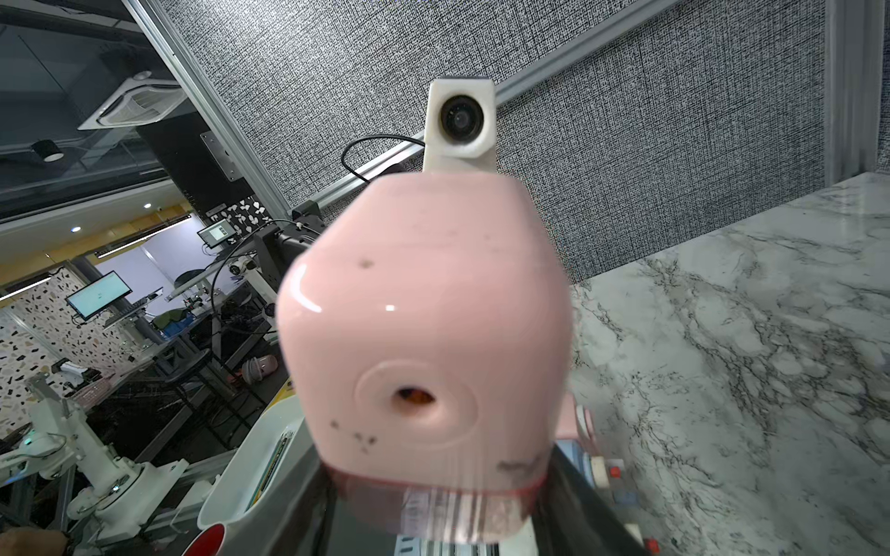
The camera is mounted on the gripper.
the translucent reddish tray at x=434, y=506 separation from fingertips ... 2.6 cm.
